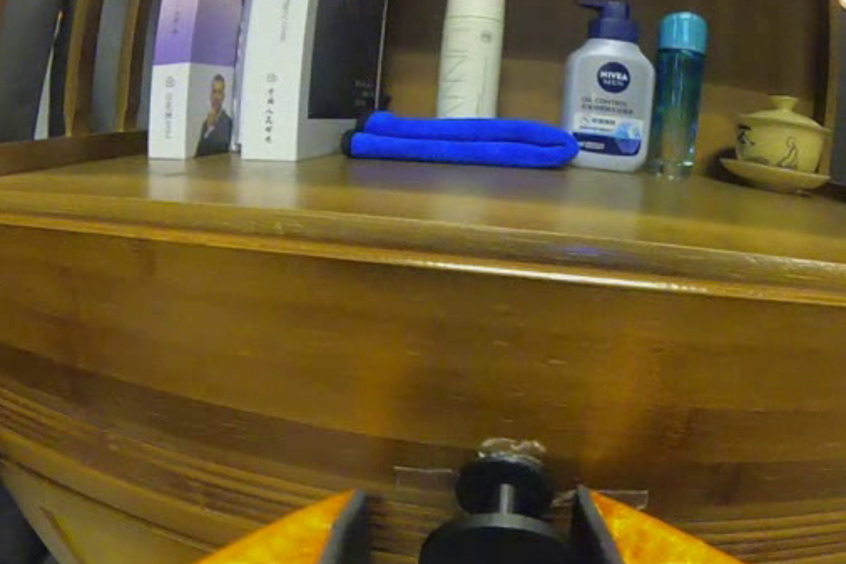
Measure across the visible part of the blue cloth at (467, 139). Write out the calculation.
Real size ~ 13.7 cm
Edges: (350, 133), (577, 146)
Size in the image = sqrt((577 - 350)**2 + (146 - 133)**2) = 227 px
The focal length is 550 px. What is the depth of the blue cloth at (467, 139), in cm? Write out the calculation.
Distance from the camera = focal length * real size / size in the image = 550 * 13.7 / 227 = 33.2 cm
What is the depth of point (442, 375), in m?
0.14
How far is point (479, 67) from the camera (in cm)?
35.5
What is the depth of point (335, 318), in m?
0.13
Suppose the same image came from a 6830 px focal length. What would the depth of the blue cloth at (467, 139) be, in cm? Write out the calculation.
Distance from the camera = focal length * real size / size in the image = 6830 * 13.7 / 227 = 412.2 cm
